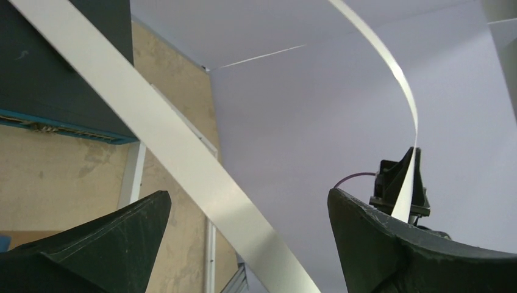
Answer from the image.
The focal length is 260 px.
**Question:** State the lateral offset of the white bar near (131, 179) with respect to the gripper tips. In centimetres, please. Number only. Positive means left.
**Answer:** 22.3

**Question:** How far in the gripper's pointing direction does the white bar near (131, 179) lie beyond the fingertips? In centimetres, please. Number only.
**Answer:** 19.0

